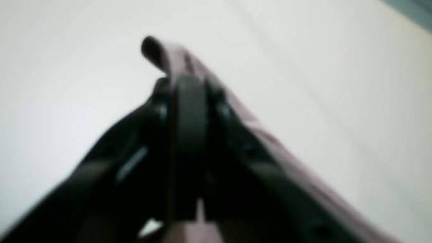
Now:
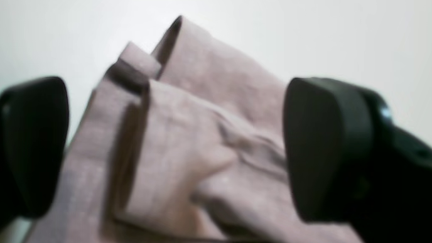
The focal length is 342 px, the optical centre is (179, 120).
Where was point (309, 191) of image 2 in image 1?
on the gripper
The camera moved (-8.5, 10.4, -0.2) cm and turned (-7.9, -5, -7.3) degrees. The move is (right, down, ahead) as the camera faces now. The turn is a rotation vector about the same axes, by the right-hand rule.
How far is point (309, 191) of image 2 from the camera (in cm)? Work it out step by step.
In image 1: it moves with the camera, so can't triangulate
Depth ≈ 8.4 cm
